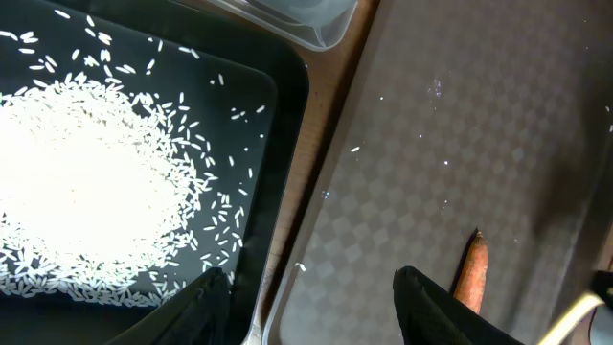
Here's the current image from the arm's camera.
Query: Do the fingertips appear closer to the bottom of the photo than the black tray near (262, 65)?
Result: Yes
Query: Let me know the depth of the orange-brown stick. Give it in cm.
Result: 25.2 cm
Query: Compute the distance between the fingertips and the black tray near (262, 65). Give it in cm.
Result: 14.7 cm
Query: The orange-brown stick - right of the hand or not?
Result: Yes
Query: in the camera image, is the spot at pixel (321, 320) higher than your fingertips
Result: No
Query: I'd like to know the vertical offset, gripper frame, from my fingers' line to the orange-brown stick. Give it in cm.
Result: 12.0 cm down
